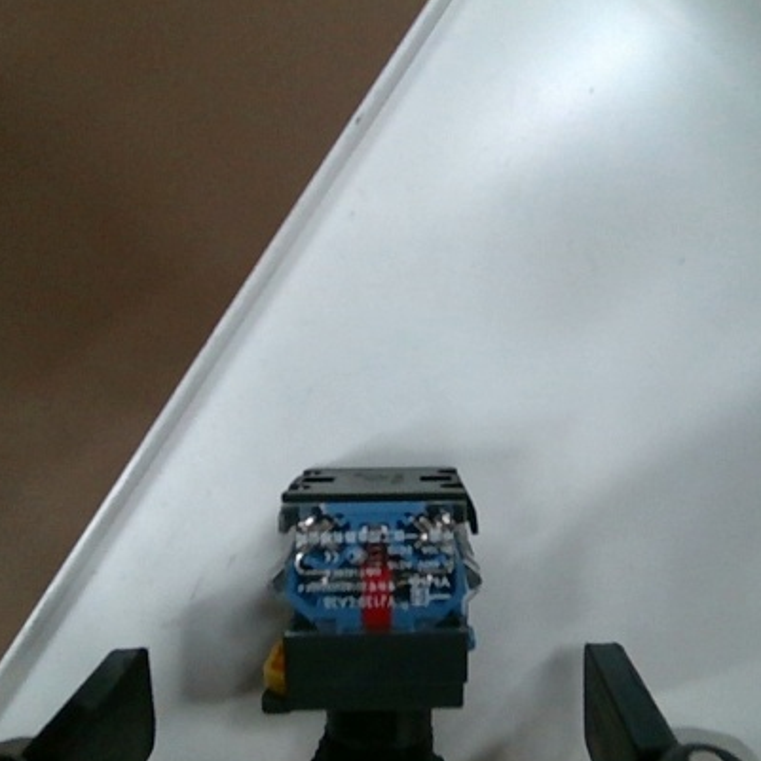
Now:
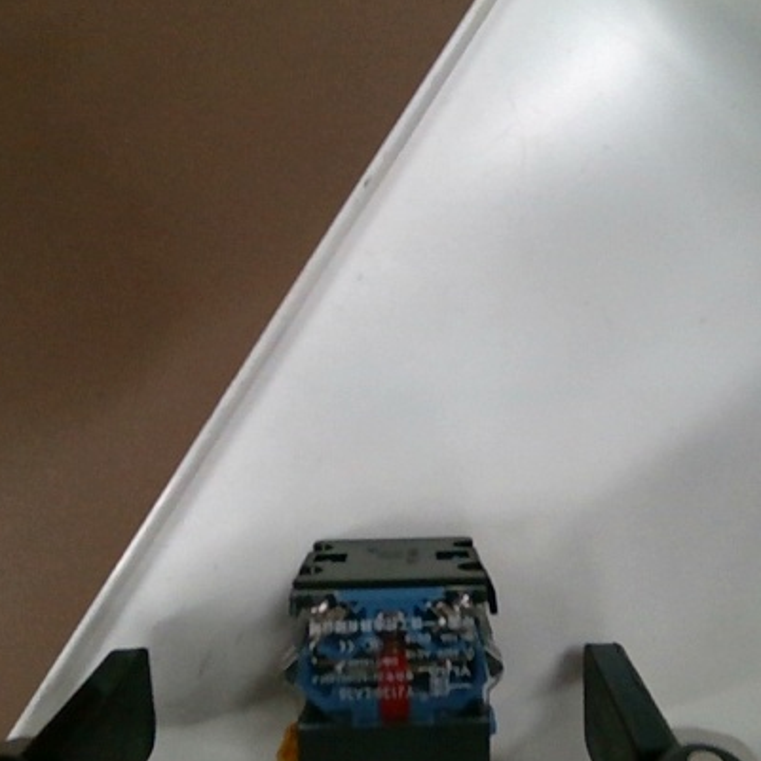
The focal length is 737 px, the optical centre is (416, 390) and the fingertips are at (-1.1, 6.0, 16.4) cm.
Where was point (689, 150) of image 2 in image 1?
[684, 105]
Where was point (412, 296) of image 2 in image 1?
[403, 234]
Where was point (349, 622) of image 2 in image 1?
[334, 534]
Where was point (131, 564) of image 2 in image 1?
[128, 487]
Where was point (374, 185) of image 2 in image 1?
[367, 122]
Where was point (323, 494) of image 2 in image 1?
[313, 424]
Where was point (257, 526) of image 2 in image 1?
[248, 454]
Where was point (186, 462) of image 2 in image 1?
[179, 391]
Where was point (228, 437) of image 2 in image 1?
[222, 368]
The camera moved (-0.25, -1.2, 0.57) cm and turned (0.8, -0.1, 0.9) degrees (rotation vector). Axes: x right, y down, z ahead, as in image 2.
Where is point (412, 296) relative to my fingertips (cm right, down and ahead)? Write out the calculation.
Match in image 1: (403, 234)
Lens distortion: small
Without the rotation = (403, 234) rotated by (-0.8, 0.1, -0.9) degrees = (402, 245)
Shift in y = 245 - 296 = -51 px
Pixels from centre = 245 - 390 = -145 px
Depth = (focal length * move down - pixels from centre * move ahead) / shift = (737 * (-1.2) - (-145) * 0.57) / (-51) = (-884.4 - (-82.65)) / (-51) = -801.75 / (-51) = 15.7 cm
Right of the camera = (x - centre x) * depth / focal length = (412 - 416) * 15.7 / 737 = -0.1 cm
Down from the camera = (y - centre y) * depth / focal length = (296 - 390) * 15.7 / 737 = -2.0 cm
From the fingertips = (right, down, depth) - fingertips = (-0.1, -2.0, 15.7) - (-1.1, 6.0, 16.4) = (1.0, -8.0, -0.7) cm
Is that point where the fingertips would close? no
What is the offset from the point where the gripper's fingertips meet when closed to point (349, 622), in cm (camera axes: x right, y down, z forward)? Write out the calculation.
Match in image 1: (334, 534)
Lens distortion: small
Without the rotation = (334, 534) rotated by (-0.8, 0.1, -0.9) degrees = (337, 546)
Shift in y = 546 - 622 = -76 px
Pixels from centre = 546 - 390 = 156 px
Depth = (focal length * move down - pixels from centre * move ahead) / shift = (737 * (-1.2) - 156 * 0.57) / (-76) = (-884.4 - 88.92) / (-76) = -973.32 / (-76) = 12.8 cm
Right of the camera = (x - centre x) * depth / focal length = (349 - 416) * 12.8 / 737 = -1.2 cm
Down from the camera = (y - centre y) * depth / focal length = (622 - 390) * 12.8 / 737 = 4.0 cm
From the fingertips = (right, down, depth) - fingertips = (-1.2, 4.0, 12.8) - (-1.1, 6.0, 16.4) = (-0.1, -2.0, -3.6) cm
Is that point where the fingertips would close? no
